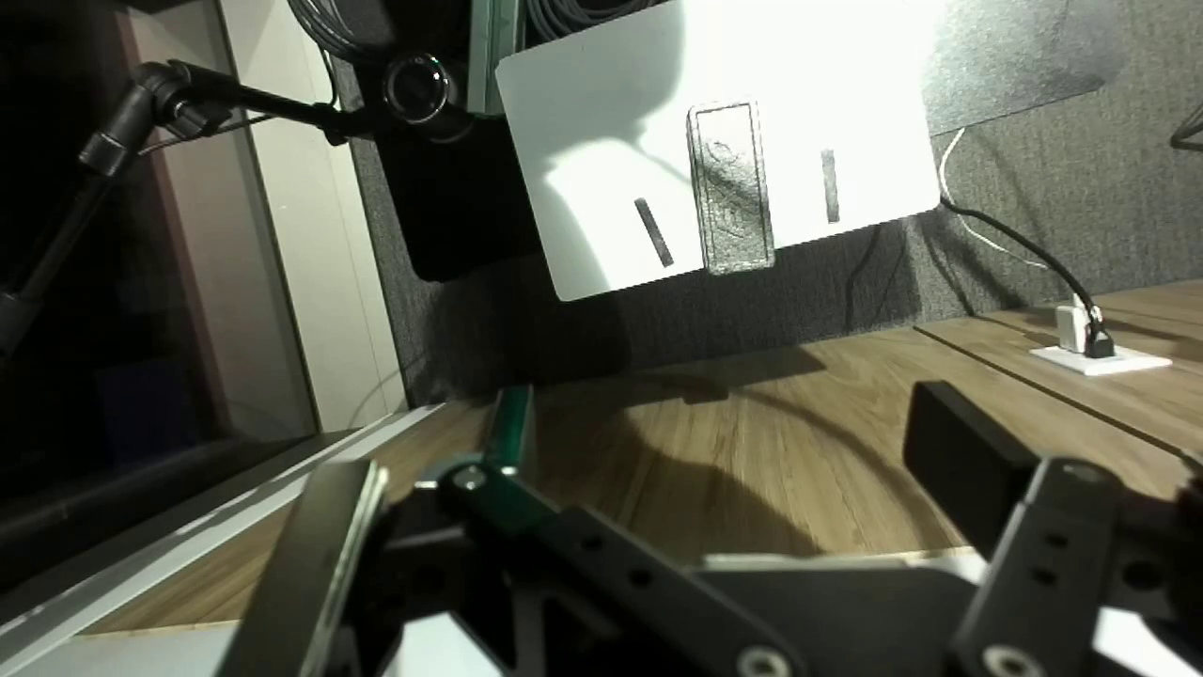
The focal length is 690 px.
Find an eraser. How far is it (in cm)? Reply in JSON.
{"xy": [731, 188], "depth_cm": 50.6}
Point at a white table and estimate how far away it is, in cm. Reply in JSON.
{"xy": [601, 111], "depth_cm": 54.6}
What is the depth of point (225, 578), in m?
0.71
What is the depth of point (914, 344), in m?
1.09
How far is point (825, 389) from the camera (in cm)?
93.1
